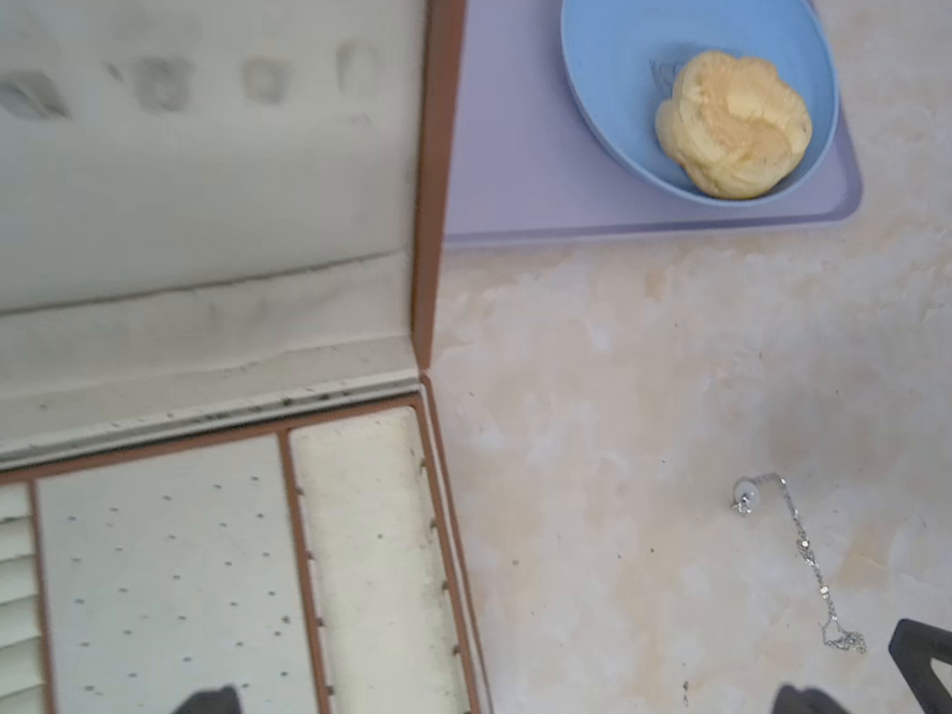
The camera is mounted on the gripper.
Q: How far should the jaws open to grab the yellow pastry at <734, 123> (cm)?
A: About 8.9 cm.
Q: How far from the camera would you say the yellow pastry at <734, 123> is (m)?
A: About 0.375 m.
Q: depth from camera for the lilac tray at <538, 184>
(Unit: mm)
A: About 377 mm.
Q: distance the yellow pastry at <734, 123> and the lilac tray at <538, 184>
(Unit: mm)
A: About 124 mm.
